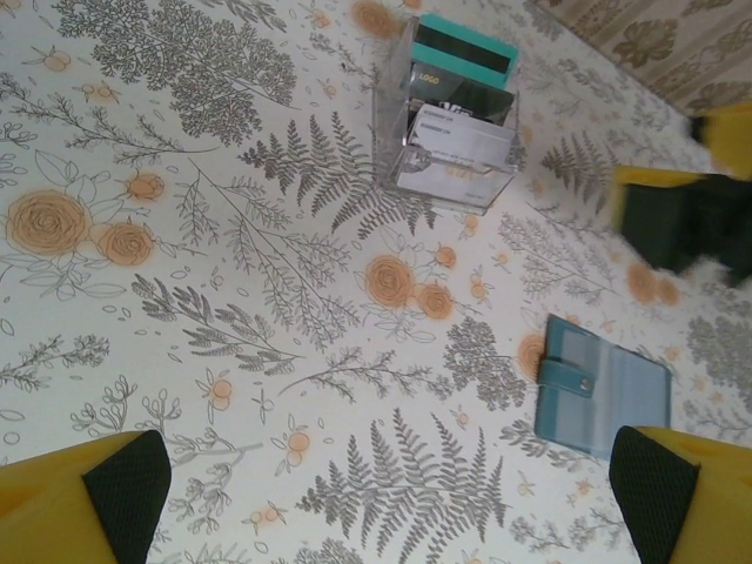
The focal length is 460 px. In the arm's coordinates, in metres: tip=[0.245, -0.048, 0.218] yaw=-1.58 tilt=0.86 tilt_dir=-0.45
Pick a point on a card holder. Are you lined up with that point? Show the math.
Card holder: pixel (602, 390)
Going straight down, the gripper lands at: (233, 434)
Gap right in the image: about 0.306 m
Gap up in the image: about 0.031 m
Image right, in the arm's axes = (cos(yaw), sin(yaw)) = (cos(-1.58), sin(-1.58)) = (-0.009, -1.000)
Image up, in the arm's axes = (-sin(yaw), cos(yaw)) = (1.000, -0.009)
Move = gap right * image right + gap up * image up = 0.306 * (-0.009, -1.000) + 0.031 * (1.000, -0.009) = (0.028, -0.306) m
Target = tip + move = (0.245, -0.048) + (0.028, -0.306) = (0.273, -0.354) m
Distance to move = sqrt(0.028^2 + (-0.306)^2) = 0.307 m
Lined up (within 0.02 m)? 0.307 >= 0.02, so no
